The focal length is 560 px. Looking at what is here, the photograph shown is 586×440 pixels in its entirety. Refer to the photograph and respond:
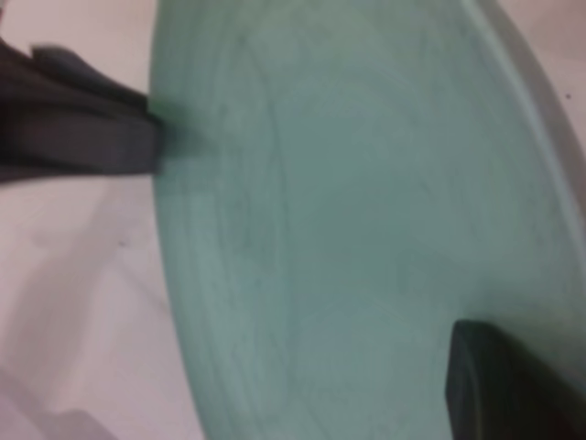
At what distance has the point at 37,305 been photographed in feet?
1.734

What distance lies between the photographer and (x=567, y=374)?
11.0 cm

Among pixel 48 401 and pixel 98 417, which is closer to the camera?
pixel 98 417

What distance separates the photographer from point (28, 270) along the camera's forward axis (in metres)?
0.553

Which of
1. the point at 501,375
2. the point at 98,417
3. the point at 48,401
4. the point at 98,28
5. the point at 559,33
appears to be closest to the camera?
the point at 501,375

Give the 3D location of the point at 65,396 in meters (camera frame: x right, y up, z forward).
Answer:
(-0.185, -0.143, 0.469)

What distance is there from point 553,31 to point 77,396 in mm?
426

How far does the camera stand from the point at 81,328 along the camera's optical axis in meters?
0.477

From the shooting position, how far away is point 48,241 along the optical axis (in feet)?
1.779

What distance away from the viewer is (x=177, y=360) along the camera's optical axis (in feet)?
1.305

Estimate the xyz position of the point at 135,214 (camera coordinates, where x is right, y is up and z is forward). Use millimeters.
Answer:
(-127, 8, 465)

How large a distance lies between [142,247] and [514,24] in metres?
0.309

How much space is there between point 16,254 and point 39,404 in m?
0.168

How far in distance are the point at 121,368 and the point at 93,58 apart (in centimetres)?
28.3

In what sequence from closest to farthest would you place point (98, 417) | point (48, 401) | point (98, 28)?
point (98, 417), point (48, 401), point (98, 28)

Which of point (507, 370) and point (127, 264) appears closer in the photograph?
point (507, 370)

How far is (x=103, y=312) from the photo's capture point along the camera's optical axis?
464mm

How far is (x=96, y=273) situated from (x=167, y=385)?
13.5 cm

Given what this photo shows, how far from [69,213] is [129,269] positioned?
0.116 metres

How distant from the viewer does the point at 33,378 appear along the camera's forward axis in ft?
1.655

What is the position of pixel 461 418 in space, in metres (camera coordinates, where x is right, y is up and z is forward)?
(0.035, -0.039, 0.114)

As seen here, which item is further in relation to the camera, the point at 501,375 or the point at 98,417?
the point at 98,417

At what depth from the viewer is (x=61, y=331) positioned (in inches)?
19.41
